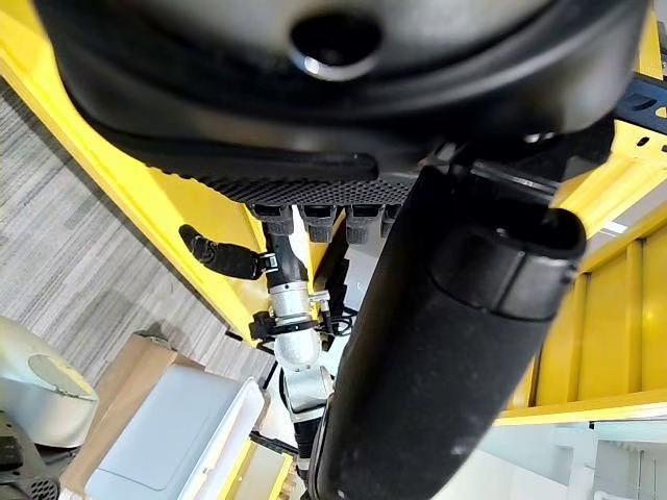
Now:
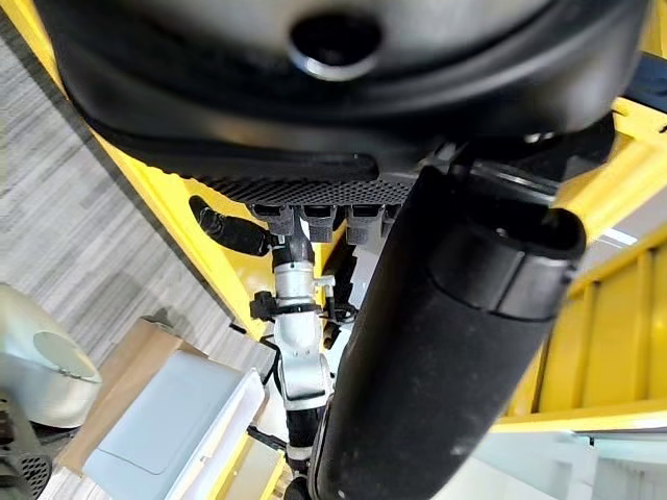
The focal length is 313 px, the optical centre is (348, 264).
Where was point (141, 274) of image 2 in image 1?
[131, 290]
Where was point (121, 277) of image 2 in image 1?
[111, 295]
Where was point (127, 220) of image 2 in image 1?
[114, 237]
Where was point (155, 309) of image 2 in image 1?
[148, 324]
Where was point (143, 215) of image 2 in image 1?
[129, 231]
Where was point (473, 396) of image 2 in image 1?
on the gripper
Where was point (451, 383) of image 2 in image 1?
on the gripper
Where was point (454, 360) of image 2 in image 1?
on the gripper
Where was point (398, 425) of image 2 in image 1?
on the gripper
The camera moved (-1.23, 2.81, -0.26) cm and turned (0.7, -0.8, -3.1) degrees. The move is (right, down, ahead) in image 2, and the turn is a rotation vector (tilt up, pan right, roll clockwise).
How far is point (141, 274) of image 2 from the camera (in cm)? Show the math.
In image 1: (131, 290)
Lens distortion: small
Corrected for the turn = (131, 290) rotated by (-0.7, 0.8, 3.1) degrees = (136, 282)
Shift in y = 282 - 274 = 8 px, too small to triangulate
Depth by eye ≈ 117.9 cm
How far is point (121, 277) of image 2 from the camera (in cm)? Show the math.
In image 1: (111, 295)
Lens distortion: small
Corrected for the turn = (111, 295) rotated by (-0.7, 0.8, 3.1) degrees = (116, 286)
Shift in y = 286 - 277 = 9 px, too small to triangulate
Depth by eye ≈ 110.0 cm
